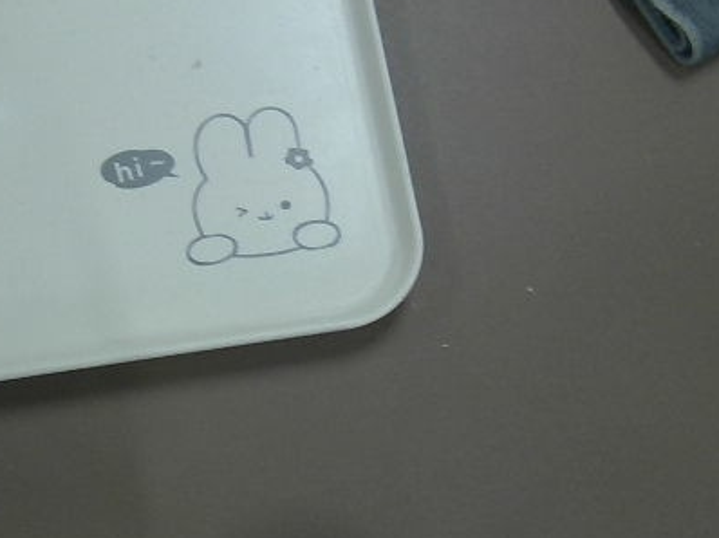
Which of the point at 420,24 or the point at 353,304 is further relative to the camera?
the point at 420,24

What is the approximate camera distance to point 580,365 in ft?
1.084

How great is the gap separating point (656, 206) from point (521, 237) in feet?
0.197

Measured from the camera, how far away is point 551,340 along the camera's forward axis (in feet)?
1.089

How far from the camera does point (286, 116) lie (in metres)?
0.344

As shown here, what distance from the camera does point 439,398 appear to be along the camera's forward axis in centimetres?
31.7

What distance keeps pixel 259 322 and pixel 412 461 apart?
77mm

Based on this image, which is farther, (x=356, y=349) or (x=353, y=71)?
(x=353, y=71)

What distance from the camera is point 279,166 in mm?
336

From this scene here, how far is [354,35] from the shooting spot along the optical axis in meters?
0.360

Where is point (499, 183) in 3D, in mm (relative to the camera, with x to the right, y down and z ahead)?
(56, -34, 350)

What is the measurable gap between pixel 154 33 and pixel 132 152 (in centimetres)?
5.4

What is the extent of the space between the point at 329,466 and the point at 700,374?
0.493 feet

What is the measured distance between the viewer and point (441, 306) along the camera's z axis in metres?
0.329

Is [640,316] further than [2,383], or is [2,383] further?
[640,316]

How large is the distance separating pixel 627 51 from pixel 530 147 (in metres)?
0.066

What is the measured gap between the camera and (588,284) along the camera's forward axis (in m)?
0.342

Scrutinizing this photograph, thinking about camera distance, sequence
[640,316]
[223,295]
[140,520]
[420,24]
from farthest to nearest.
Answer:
[420,24] > [640,316] > [223,295] > [140,520]

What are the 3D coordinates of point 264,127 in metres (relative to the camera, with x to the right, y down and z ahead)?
(-0.038, -0.057, 0.341)

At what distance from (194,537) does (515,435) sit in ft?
0.409

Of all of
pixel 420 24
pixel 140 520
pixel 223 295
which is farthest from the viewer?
pixel 420 24

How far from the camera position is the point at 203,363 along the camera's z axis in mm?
307

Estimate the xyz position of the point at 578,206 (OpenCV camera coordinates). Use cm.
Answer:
(8.9, -2.5, 35.2)
